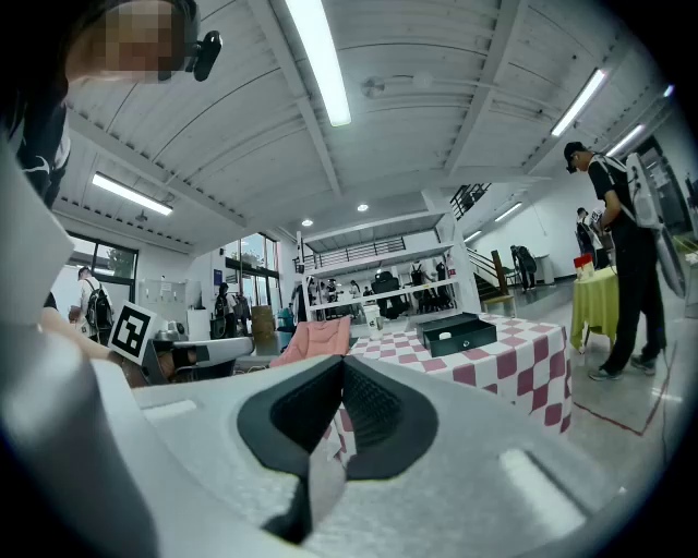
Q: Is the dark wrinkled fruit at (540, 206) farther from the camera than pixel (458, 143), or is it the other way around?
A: dark wrinkled fruit not visible
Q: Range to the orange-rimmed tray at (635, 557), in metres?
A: no orange-rimmed tray in this image
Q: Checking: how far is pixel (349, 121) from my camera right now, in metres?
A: 1.17
